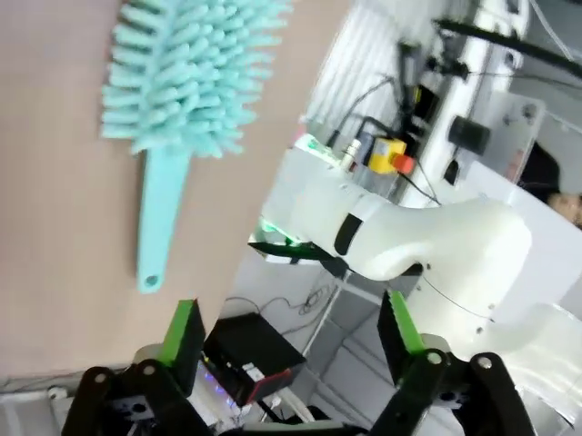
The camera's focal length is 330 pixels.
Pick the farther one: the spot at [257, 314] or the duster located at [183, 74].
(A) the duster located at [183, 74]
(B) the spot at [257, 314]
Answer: B
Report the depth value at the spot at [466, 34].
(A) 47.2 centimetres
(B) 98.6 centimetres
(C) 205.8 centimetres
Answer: A
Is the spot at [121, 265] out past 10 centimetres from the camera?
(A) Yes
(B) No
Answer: A
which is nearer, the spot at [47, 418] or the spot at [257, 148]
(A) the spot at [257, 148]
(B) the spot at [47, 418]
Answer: A
